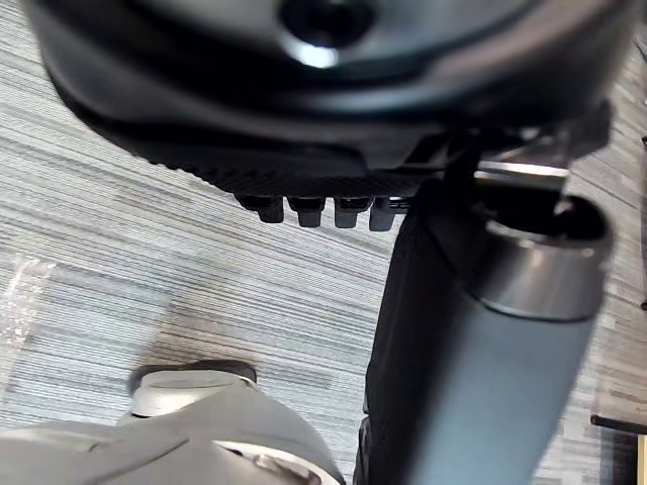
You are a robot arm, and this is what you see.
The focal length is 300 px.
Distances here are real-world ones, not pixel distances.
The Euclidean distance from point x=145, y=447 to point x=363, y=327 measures 476 millimeters.
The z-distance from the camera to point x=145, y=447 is 126 millimeters.
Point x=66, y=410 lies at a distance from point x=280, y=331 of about 314 millimeters.
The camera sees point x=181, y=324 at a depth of 475 millimeters.
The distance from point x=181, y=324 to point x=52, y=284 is 183 millimeters.
